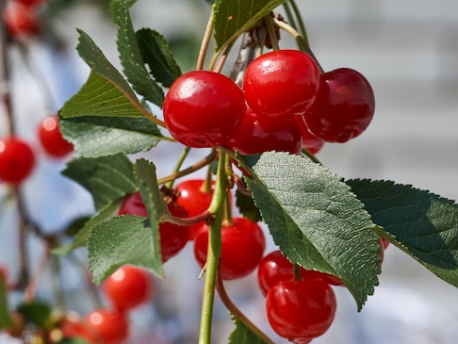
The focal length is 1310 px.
### I'd like to know the distance between the ripe red cherry at pixel column 204, row 108 and the green leaf at pixel column 317, row 220.
[1] 1.2 cm
[2] 2.1 cm
[3] 0.6 cm
[4] 3.9 cm
4

### Guess how far the green leaf at pixel column 317, row 220 is from the lens.
[1] 32.3 cm
[2] 55.5 cm
[3] 95.4 cm
[4] 18.8 cm
1

### Where along the depth axis is the ripe red cherry at pixel column 204, row 108, counting from the camera?
[1] 32.5 cm
[2] 64.1 cm
1

### Quick one: depth of the cherry stem at pixel column 242, row 315?
[1] 36.4 cm
[2] 51.5 cm
[3] 72.9 cm
[4] 25.7 cm
1

### what is distance of the cluster of cherries at pixel column 270, row 106 to the camera
[1] 70.7 cm
[2] 33.3 cm
[3] 7.4 cm
[4] 15.7 cm
2

